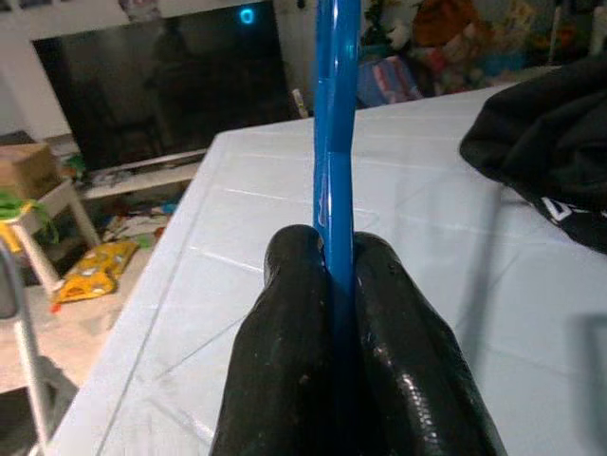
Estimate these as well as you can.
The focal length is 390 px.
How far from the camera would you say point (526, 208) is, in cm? Roughly 29.1cm from the viewpoint.
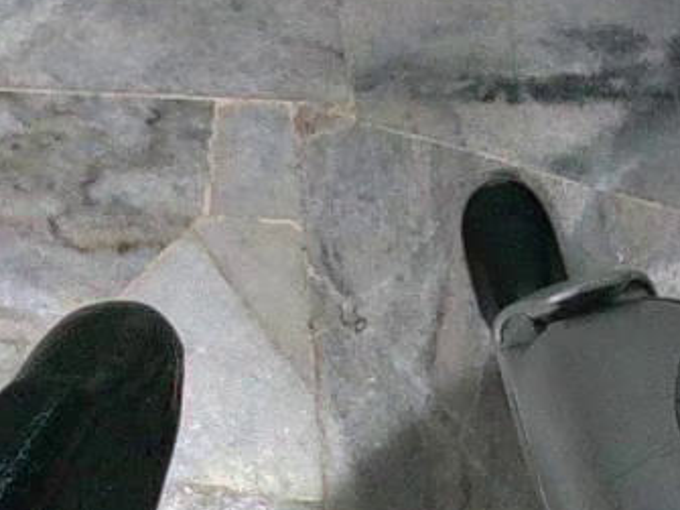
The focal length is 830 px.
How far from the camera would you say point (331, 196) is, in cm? Roughly 64.0cm from the viewpoint.
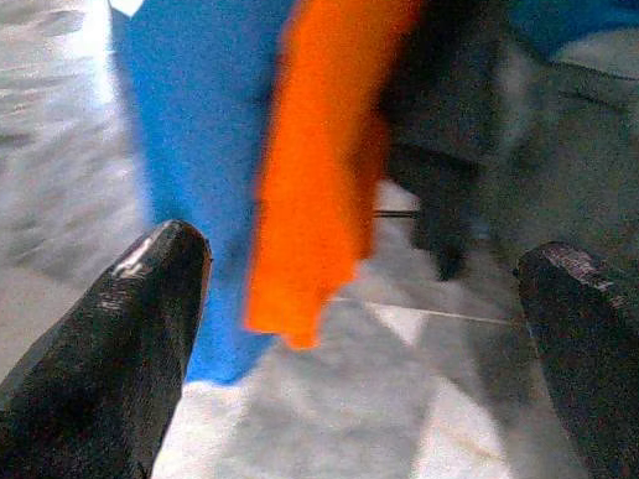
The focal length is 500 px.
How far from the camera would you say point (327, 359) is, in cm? Roughly 96.4cm from the viewpoint.
